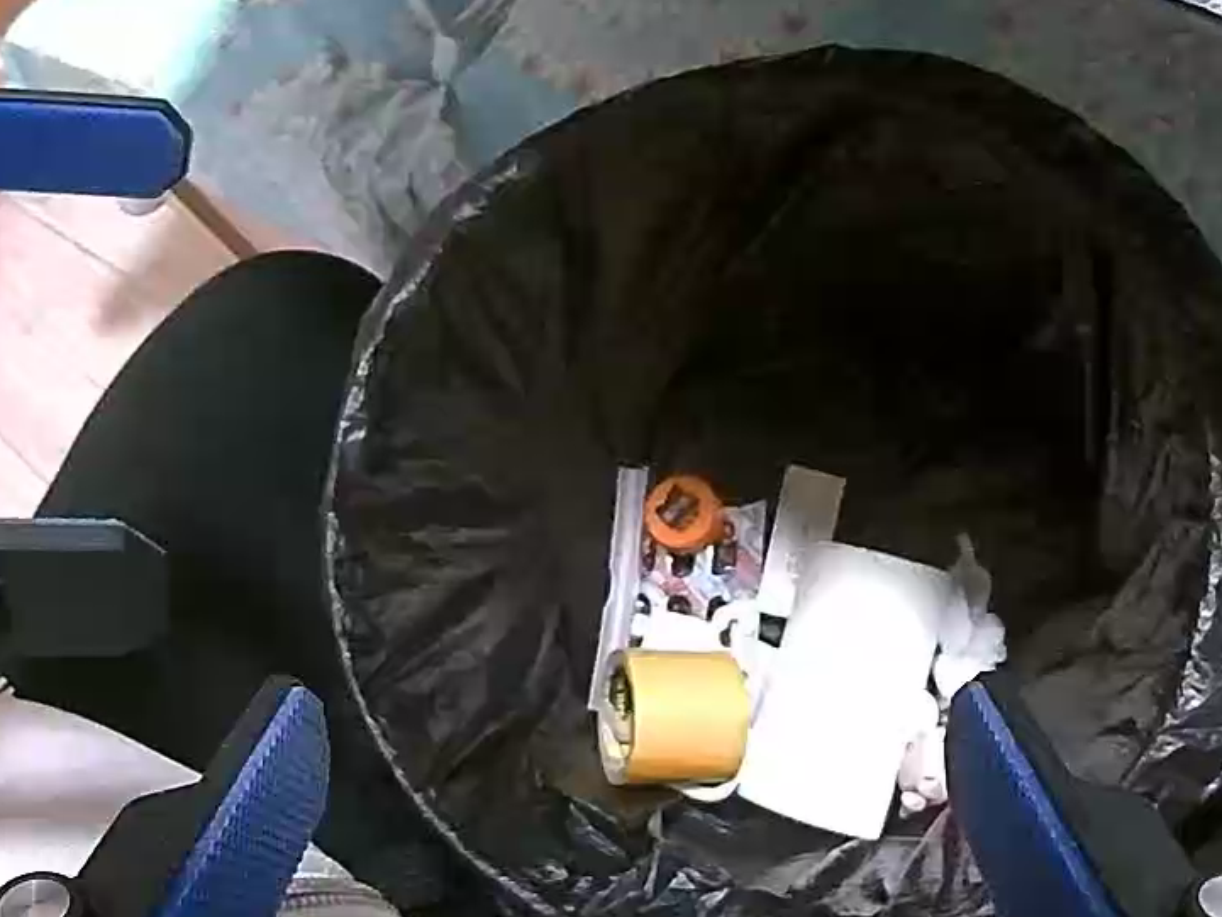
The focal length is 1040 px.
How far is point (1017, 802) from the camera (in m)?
0.09
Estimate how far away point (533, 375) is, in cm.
31.1
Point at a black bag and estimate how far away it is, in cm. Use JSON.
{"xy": [887, 268], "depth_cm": 29.7}
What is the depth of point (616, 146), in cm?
28.2
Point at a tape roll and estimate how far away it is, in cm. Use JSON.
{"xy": [678, 705], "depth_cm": 31.6}
